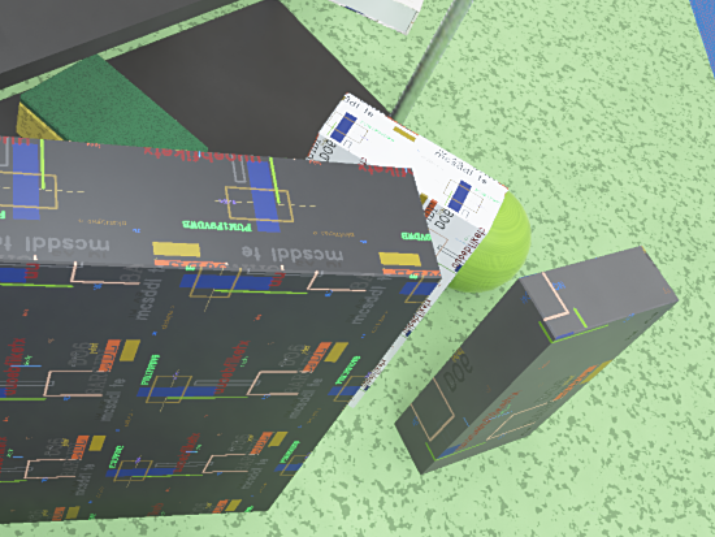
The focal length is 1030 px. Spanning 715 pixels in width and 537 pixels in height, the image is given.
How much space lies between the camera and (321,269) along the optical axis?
391 millimetres

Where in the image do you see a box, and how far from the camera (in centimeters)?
[533,355], 53.7 centimeters

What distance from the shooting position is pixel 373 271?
0.399 metres

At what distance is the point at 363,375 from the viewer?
0.472 meters

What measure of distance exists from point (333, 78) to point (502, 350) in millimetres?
340

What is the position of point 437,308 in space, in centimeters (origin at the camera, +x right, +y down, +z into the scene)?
(5.7, 2.9, 73.6)

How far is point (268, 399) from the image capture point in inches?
18.72

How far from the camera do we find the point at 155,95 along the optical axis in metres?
0.742

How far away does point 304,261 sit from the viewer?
39.0cm

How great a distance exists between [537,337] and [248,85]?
0.352 metres

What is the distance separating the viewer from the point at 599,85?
953 mm

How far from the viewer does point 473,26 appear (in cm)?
93.7

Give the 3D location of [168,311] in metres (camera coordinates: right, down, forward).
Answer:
(-0.073, 0.017, 0.393)

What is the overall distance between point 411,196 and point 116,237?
127 millimetres
